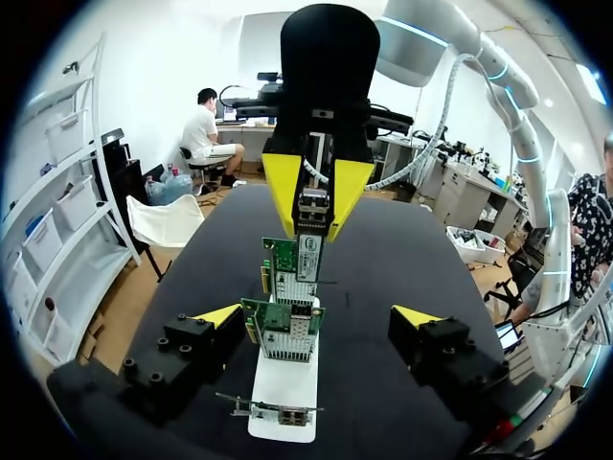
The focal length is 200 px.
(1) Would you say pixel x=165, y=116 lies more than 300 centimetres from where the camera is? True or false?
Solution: False
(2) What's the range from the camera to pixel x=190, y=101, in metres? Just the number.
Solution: 1.871
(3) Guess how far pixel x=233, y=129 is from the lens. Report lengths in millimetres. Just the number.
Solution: 2014
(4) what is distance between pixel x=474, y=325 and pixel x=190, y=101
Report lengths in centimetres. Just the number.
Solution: 324.1
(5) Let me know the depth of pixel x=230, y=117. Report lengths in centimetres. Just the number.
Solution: 227.2
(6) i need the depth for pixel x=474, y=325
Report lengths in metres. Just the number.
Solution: 0.282
